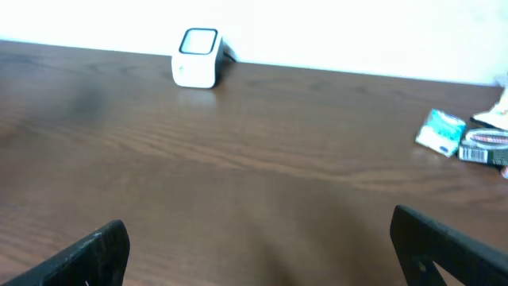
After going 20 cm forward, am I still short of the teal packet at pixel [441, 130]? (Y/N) Y.
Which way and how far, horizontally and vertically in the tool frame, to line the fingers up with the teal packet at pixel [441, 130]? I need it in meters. Right by 0.283 m, then down by 0.072 m.
